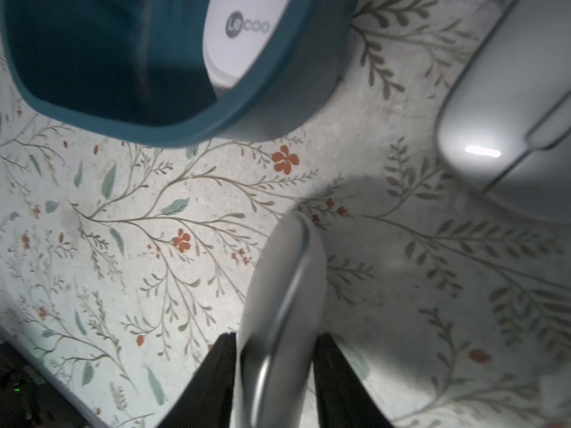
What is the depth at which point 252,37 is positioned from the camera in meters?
0.089

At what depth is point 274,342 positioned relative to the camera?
76 millimetres

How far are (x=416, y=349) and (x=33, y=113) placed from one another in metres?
0.369

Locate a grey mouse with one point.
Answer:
[278,289]

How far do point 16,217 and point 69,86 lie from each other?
0.857ft

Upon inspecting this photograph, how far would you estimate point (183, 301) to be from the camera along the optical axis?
16.2 centimetres

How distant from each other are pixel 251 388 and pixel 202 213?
10.0 cm

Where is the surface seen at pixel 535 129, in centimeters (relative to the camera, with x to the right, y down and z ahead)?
(7.0, -2.2, 6.9)

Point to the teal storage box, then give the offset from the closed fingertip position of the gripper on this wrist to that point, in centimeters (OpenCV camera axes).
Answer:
[111, 55], offset (-10.4, -14.0, 4.7)

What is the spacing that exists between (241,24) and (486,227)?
0.385ft

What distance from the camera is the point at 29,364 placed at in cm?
28.0

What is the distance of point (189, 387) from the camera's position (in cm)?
6.6

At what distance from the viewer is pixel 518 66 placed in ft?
0.225

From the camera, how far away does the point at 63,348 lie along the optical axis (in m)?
0.241

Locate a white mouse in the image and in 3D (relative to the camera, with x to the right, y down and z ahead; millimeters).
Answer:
(241, 33), at (-17, -65, 91)

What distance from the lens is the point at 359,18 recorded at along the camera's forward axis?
0.105 metres

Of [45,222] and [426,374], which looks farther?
[45,222]

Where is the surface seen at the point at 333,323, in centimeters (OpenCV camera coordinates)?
(2.3, 5.0, 12.0)

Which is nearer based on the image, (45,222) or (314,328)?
(314,328)

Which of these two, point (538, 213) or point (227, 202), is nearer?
point (538, 213)
